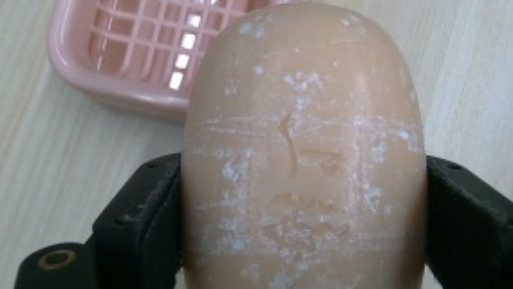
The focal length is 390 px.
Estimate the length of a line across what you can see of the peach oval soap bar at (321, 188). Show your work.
Actual size ~ 5.1 cm
Edges: (183, 188), (425, 188)
Size in pixels = 425 - 183 = 242 px
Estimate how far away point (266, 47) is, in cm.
8.0
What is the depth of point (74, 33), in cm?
14.5
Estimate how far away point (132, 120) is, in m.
0.171
